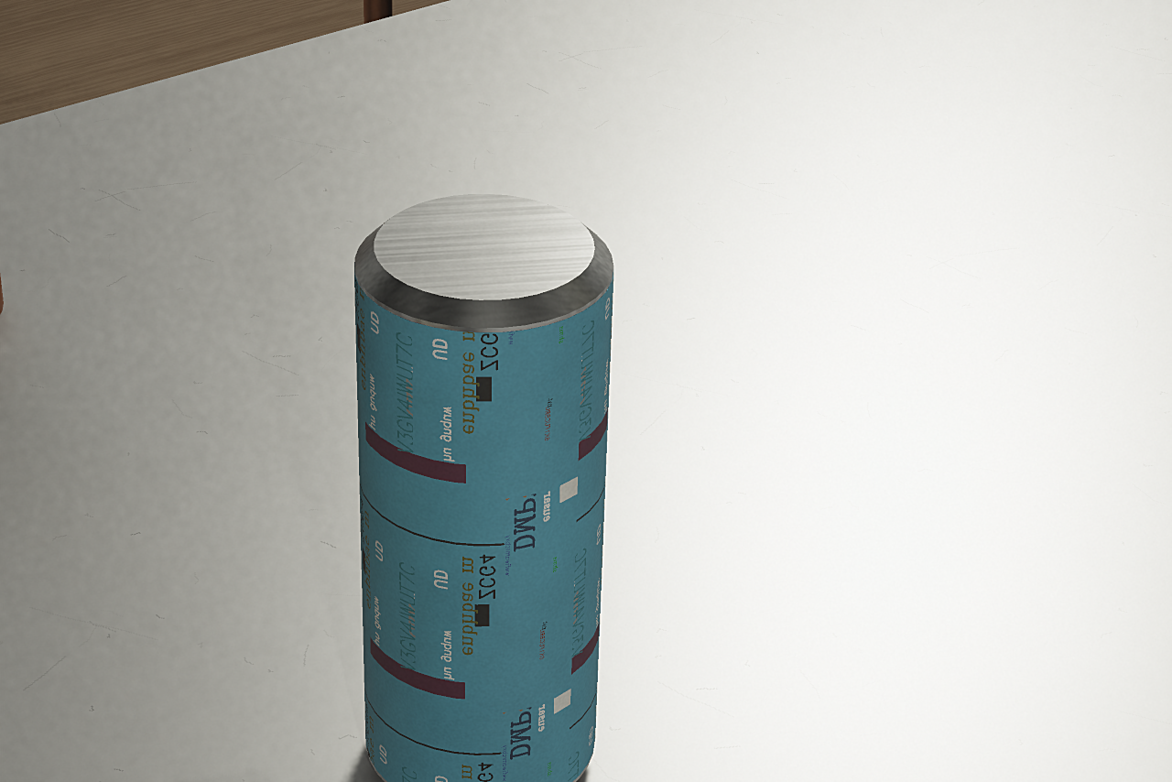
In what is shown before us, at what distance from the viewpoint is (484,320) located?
0.48 meters

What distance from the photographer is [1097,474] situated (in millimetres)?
677

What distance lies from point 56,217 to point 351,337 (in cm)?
12.2

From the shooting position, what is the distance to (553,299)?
19.09 inches

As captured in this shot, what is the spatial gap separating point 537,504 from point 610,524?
14.6 cm

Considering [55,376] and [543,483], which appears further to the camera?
[55,376]

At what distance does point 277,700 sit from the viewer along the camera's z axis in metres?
0.58

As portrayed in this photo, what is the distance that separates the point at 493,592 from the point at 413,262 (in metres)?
0.07

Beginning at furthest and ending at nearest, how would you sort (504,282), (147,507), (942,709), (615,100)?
(615,100) → (147,507) → (942,709) → (504,282)

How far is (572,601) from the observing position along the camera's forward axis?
1.727ft

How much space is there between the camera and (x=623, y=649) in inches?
23.83

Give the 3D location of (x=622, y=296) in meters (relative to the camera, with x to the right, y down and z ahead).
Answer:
(0.011, -0.029, 0.753)

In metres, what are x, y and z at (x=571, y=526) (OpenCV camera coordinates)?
(-0.003, 0.028, 0.515)

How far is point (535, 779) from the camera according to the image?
545 millimetres

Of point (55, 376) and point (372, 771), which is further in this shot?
point (55, 376)

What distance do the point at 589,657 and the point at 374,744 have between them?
54mm

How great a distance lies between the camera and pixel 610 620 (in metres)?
0.61
